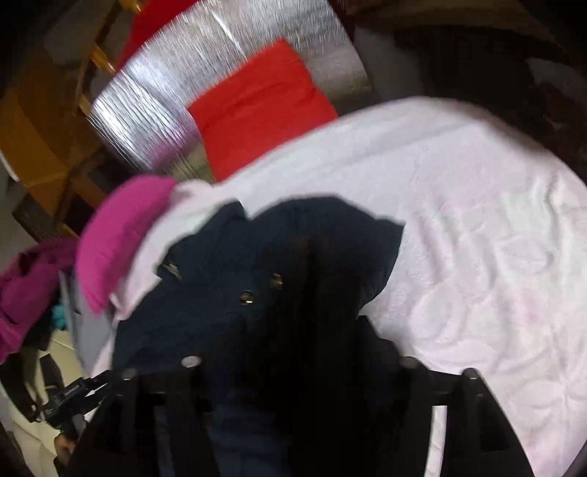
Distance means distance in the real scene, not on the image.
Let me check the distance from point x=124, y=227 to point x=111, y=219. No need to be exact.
I get 0.05m.
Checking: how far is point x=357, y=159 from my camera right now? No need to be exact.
Somewhere near 0.26m.
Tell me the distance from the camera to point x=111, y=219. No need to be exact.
0.37m or so.
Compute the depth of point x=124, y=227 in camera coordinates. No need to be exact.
It's 0.37m away.
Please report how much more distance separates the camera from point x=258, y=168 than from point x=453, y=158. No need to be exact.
0.24m more distance.
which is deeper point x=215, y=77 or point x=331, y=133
Point x=215, y=77 is further away.
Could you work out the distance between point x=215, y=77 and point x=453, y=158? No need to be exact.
The distance is about 0.74m.
